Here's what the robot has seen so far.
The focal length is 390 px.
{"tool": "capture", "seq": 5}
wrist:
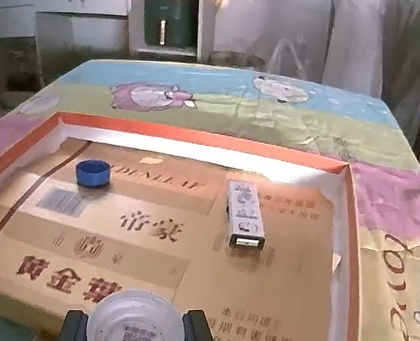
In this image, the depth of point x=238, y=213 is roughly 290 mm.
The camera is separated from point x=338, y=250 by 284 mm.
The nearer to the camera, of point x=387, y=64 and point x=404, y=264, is point x=404, y=264.
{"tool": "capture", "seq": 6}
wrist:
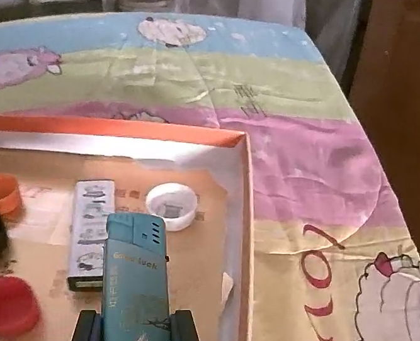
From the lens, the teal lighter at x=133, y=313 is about 115 mm away.
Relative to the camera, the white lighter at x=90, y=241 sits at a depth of 198 mm.
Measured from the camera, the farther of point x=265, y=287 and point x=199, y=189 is point x=199, y=189.
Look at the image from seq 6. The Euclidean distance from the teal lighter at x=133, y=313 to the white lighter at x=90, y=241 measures 93 mm.
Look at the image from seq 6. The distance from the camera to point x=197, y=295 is 197 mm.
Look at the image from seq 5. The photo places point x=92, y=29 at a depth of 1948 mm.
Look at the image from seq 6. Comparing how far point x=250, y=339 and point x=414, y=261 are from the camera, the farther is point x=414, y=261.
